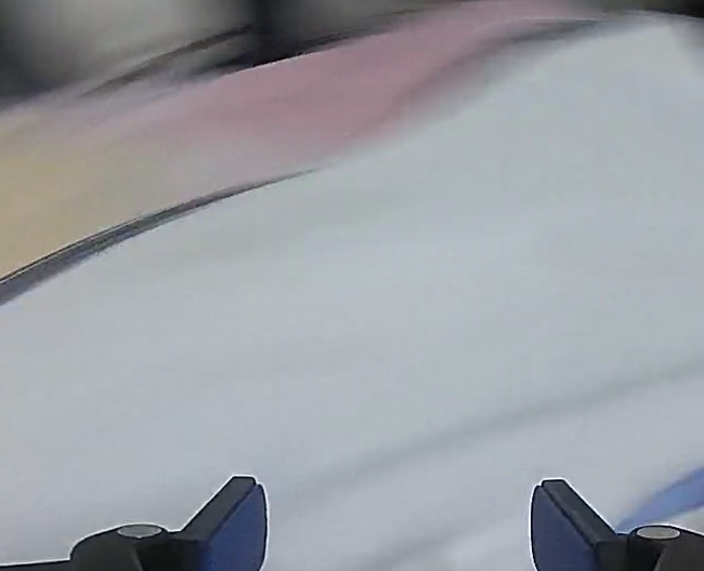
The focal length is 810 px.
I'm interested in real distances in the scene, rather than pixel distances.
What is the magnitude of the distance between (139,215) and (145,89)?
0.384ft

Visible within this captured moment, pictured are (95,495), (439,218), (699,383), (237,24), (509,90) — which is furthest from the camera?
(237,24)

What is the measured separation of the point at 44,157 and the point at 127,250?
0.279 ft

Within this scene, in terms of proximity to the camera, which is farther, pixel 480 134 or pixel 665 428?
pixel 480 134

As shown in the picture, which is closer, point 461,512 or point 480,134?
point 461,512

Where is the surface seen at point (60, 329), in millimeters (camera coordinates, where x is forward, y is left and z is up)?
(324, 122, -18)

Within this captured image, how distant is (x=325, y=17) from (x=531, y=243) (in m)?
0.59

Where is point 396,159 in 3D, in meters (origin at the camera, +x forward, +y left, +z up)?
(0.401, -0.022, 0.063)

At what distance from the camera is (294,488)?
0.917ft

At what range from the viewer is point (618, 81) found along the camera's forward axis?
437 millimetres

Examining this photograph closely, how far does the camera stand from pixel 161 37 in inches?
32.15

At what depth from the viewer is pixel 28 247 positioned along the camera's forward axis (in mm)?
352

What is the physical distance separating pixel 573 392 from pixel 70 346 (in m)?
0.20

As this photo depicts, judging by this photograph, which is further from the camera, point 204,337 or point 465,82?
point 465,82

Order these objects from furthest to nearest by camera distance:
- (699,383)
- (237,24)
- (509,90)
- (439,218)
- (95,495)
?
(237,24)
(509,90)
(439,218)
(699,383)
(95,495)

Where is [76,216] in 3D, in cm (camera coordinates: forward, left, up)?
(36.8, 13.0, 3.3)

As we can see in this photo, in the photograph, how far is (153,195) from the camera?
1.253ft

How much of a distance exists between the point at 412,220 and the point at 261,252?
2.78 inches

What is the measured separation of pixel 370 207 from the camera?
0.38 m

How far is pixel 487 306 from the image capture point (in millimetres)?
340

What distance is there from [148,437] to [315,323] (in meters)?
0.08

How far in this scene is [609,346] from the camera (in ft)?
1.08

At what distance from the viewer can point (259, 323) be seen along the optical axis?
332 mm
